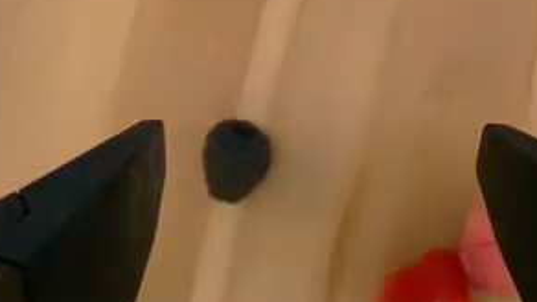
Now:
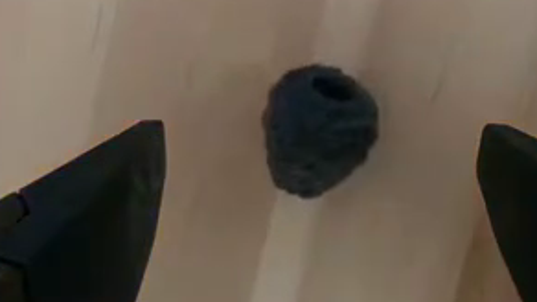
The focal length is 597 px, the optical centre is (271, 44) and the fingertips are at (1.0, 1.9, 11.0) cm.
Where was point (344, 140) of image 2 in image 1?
[254, 166]
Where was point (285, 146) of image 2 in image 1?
[216, 170]
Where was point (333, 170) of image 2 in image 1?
[246, 185]
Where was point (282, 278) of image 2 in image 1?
[217, 261]
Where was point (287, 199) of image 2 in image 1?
[219, 205]
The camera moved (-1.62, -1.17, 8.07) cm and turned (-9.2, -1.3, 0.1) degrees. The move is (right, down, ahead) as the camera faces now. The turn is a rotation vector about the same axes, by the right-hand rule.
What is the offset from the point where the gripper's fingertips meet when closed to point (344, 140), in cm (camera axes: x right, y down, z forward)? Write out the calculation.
In image 1: (254, 166)
Lens distortion: small
Without the rotation = (254, 166) rotated by (9.2, 1.3, -0.1) degrees = (268, 68)
Disparity in x = 268 − 344 = -76 px
Pixels from centre = 268 − 271 = -3 px
Depth = (focal length × move right − pixels from centre × move ahead) / disparity = (597 × (-1.62) − (-3) × 8.07) / (-76) = (-967.14 − (-24.21)) / (-76) = -942.93 / (-76) = 12.4 cm
Right of the camera = (x − centre x) × depth / focal length = (344 − 271) × 12.4 / 597 = 1.5 cm
Down from the camera = (y − centre y) × depth / focal length = (140 − 44) × 12.4 / 597 = 2.0 cm
Offset = (right, down, depth) − fingertips = (1.5, 2.0, 12.4) − (1.0, 1.9, 11.0) = (0.5, 0.1, 1.4) cm
Between the fingers? maybe
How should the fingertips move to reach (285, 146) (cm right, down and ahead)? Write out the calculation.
In image 1: (216, 170)
Lens distortion: small
Without the rotation = (216, 170) rotated by (9.2, 1.3, -0.1) degrees = (231, 72)
Disparity in y = 72 − 146 = -74 px
Pixels from centre = 72 − 44 = 28 px
Depth = (focal length × move down − pixels from centre × move ahead) / disparity = (597 × (-1.17) − 28 × 8.07) / (-74) = (-698.49 − 225.96) / (-74) = -924.45 / (-74) = 12.5 cm
Right of the camera = (x − centre x) × depth / focal length = (285 − 271) × 12.5 / 597 = 0.3 cm
Down from the camera = (y − centre y) × depth / focal length = (146 − 44) × 12.5 / 597 = 2.1 cm
Offset = (right, down, depth) − fingertips = (0.3, 2.1, 12.5) − (1.0, 1.9, 11.0) = (-0.7, 0.2, 1.5) cm
Between the fingers? maybe
